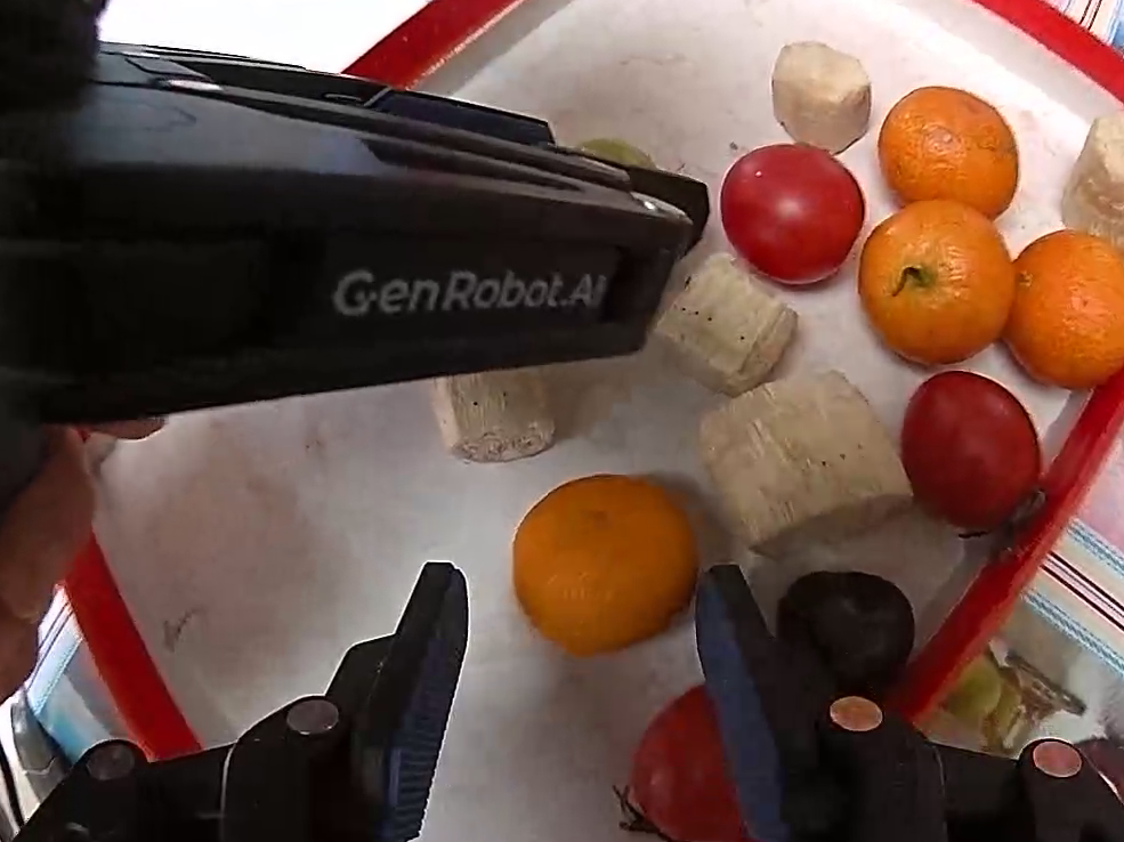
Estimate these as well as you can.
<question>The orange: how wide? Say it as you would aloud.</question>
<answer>four centimetres</answer>
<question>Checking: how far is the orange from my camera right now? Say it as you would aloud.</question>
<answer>thirteen centimetres</answer>
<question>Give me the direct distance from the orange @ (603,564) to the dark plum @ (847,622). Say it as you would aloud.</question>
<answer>five centimetres</answer>
